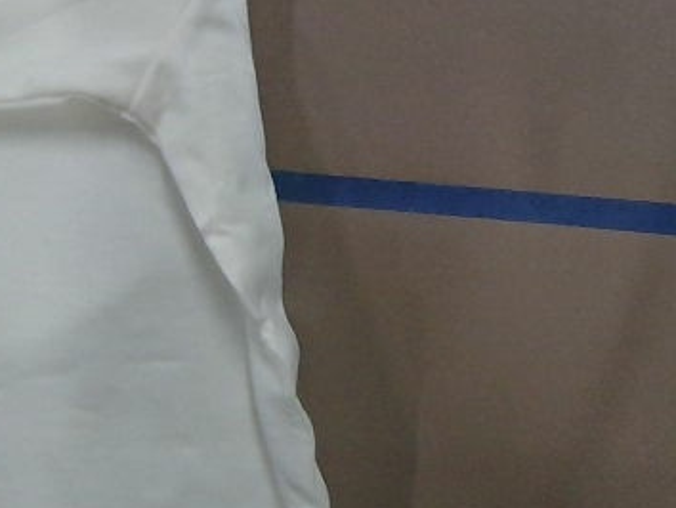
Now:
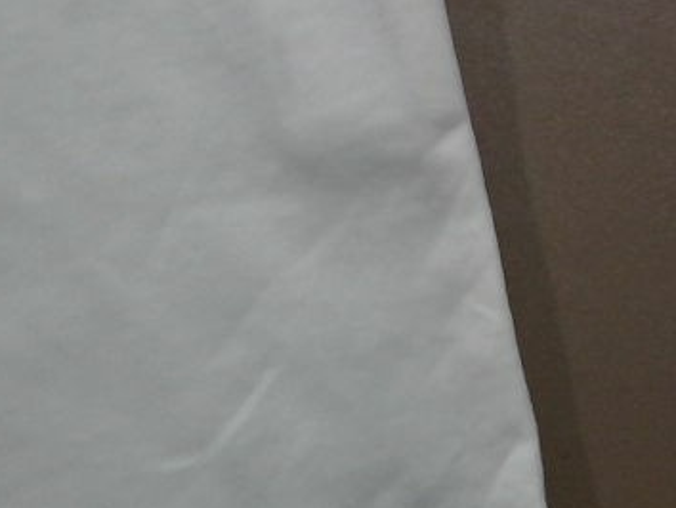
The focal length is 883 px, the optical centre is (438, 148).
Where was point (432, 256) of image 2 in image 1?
out of view
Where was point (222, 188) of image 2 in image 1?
out of view
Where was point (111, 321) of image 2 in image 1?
out of view
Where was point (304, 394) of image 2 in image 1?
out of view
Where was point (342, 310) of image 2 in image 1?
out of view
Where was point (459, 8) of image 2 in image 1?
out of view
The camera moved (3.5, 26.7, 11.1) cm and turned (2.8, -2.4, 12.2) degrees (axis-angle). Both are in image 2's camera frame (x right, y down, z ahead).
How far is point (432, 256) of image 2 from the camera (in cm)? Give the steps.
In image 1: out of view, so can't triangulate
Depth by eye ≈ 15.7 cm
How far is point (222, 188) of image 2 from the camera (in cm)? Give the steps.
In image 1: out of view, so can't triangulate
Depth by eye ≈ 16.2 cm
